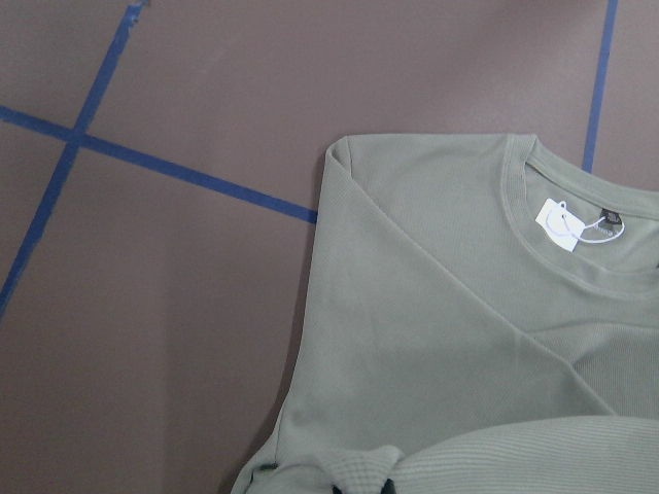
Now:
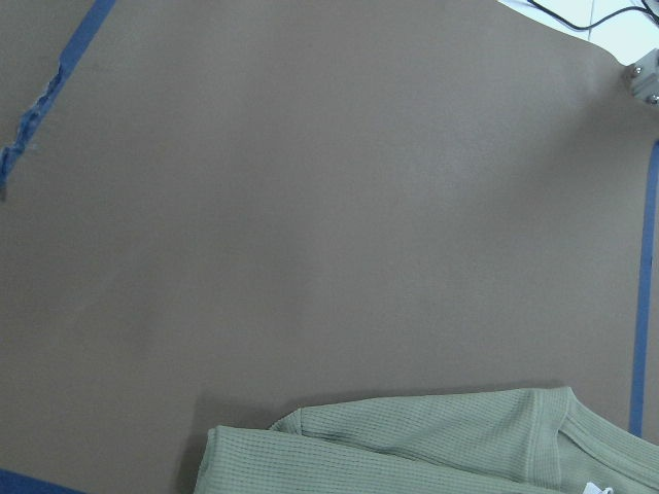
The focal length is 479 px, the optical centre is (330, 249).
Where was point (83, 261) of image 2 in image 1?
[198, 44]
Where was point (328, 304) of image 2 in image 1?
[359, 75]
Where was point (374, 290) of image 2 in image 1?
[391, 67]
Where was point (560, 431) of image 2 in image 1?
[527, 163]
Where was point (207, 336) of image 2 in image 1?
[280, 92]
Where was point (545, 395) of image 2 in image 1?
[516, 139]
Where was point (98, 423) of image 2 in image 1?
[218, 140]
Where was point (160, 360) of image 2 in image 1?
[252, 106]
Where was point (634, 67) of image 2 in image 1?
out of view
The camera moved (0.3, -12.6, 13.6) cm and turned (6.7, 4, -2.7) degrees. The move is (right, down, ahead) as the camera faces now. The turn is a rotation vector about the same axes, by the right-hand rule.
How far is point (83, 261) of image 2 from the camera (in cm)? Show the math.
Match in image 1: (198, 44)
Lens distortion: small
Corrected for the turn = (198, 44) rotated by (-6.7, -4, 2.7) degrees = (176, 97)
Shift in y = 97 - 261 = -164 px
Pixels from centre = 97 - 249 = -152 px
Depth = (focal length * move down - pixels from centre * move ahead) / shift = (479 * (-12.6) - (-152) * 13.6) / (-164) = (-6035.4 - (-2067.2)) / (-164) = -3968.2 / (-164) = 24.2 cm
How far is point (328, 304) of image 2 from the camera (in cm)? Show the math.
Match in image 1: (359, 75)
Lens distortion: small
Corrected for the turn = (359, 75) rotated by (-6.7, -4, 2.7) degrees = (332, 137)
Shift in y = 137 - 304 = -167 px
Pixels from centre = 137 - 249 = -112 px
Depth = (focal length * move down - pixels from centre * move ahead) / shift = (479 * (-12.6) - (-112) * 13.6) / (-167) = (-6035.4 - (-1523.2)) / (-167) = -4512.2 / (-167) = 27.0 cm
